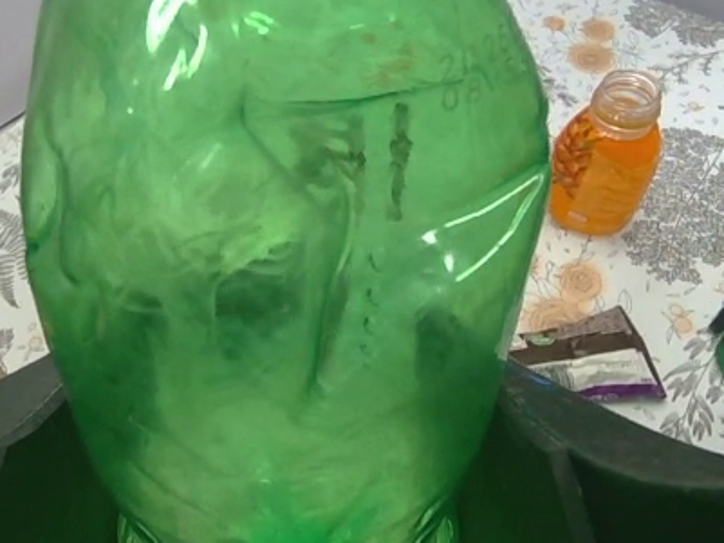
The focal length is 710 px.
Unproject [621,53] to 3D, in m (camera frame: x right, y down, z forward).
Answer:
(0.227, -0.192, 0.634)

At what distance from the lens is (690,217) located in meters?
0.53

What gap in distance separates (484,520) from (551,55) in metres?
0.59

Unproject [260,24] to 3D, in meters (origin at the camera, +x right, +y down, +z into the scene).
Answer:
(-0.009, -0.022, 0.062)

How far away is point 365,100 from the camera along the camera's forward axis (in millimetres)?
66

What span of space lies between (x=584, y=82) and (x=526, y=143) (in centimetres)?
58.1

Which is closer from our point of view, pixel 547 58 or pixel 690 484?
pixel 690 484

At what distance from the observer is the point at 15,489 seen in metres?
0.08

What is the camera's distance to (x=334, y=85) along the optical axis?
65 millimetres

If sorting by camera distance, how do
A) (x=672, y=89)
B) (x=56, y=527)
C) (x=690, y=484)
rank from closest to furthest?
(x=690, y=484) → (x=56, y=527) → (x=672, y=89)

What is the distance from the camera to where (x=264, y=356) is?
0.218 ft

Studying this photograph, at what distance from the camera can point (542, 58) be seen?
0.63 metres

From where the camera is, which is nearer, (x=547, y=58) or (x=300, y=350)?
(x=300, y=350)

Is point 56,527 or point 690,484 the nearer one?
point 690,484

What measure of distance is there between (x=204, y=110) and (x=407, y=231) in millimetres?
23

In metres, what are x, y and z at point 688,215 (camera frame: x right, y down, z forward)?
(0.235, -0.041, 0.532)

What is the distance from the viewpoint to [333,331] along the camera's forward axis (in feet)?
0.22

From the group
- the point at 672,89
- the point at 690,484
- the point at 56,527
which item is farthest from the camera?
the point at 672,89

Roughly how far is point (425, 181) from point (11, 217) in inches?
21.29

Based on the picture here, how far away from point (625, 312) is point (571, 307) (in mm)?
33

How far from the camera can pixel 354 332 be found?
0.07 meters

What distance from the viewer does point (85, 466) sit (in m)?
0.10
